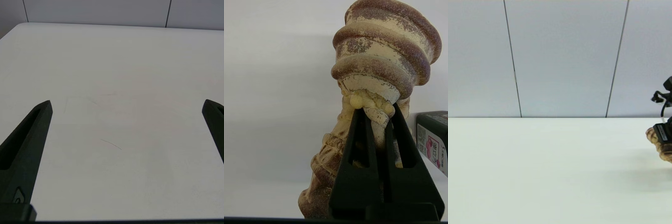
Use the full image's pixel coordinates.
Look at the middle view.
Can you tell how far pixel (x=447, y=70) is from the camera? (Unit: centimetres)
24.0 centimetres
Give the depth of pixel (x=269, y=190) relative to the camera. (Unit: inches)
10.1 inches
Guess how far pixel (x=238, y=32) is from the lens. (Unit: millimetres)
227 millimetres
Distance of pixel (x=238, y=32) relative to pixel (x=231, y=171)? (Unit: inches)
6.3 inches
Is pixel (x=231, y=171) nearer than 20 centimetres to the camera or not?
no
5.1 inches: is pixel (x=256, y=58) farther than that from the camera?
yes
